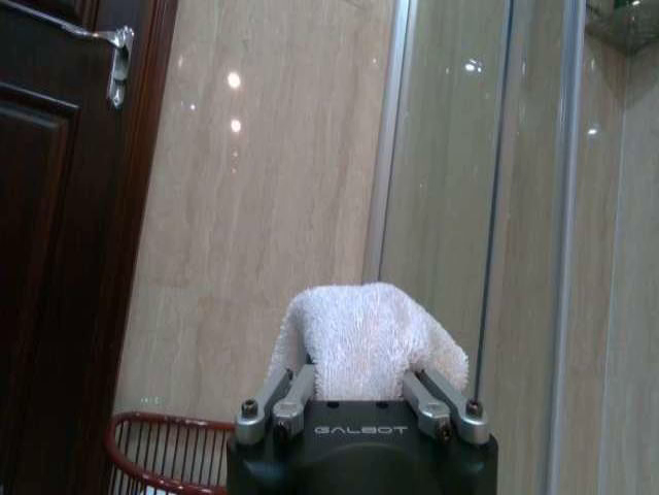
Prompt: what is distance of pixel column 605, row 316 to the camera
A: 720 millimeters
B: 1058 millimeters
Response: B: 1058 millimeters

Prompt: What's the range from the camera to pixel column 100, row 133?
A: 749 millimeters
B: 382 millimeters
Response: A: 749 millimeters

Prompt: Is it the case that pixel column 281, row 205 is closer to the camera than pixel column 555, row 440?
A: No
B: Yes
Response: A: No

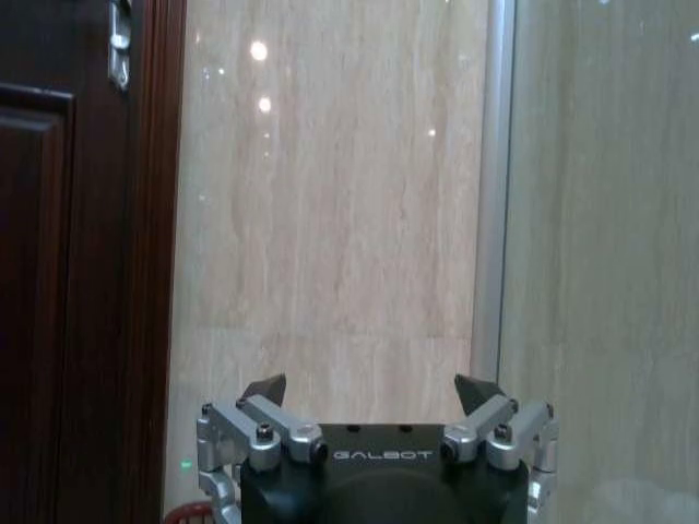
Prompt: what is distance of pixel column 96, row 219 to the camera
A: 270 millimeters
B: 127 millimeters
C: 575 millimeters
Response: C: 575 millimeters

Prompt: What's the range from the camera to pixel column 668, row 155?
A: 347 millimeters
B: 706 millimeters
Response: B: 706 millimeters

Prompt: Is it the case that pixel column 537, row 176 is closer to the camera than pixel column 326, row 331?
A: No
B: Yes
Response: A: No

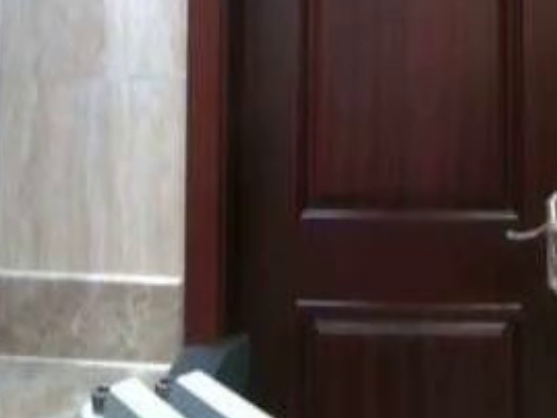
Prompt: what is distance of pixel column 394, row 396 to the camera
A: 734 millimeters
B: 1296 millimeters
Response: B: 1296 millimeters

Prompt: What's the range from the camera to pixel column 139, row 317?
A: 883 millimeters
B: 1856 millimeters
C: 1280 millimeters
Response: C: 1280 millimeters

